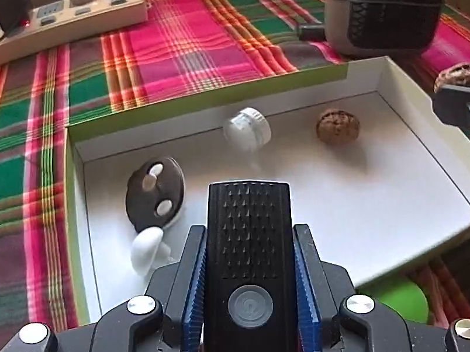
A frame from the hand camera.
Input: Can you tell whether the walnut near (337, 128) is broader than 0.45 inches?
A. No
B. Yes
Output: B.
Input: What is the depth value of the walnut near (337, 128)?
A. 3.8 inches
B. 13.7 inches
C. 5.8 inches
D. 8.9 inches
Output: D.
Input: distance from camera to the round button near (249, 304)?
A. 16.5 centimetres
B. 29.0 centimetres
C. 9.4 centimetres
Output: C.
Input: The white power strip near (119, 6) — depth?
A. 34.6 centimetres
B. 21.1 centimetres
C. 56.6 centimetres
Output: A.
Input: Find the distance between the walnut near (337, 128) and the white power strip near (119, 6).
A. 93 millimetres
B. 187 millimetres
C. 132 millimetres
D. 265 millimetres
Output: D.
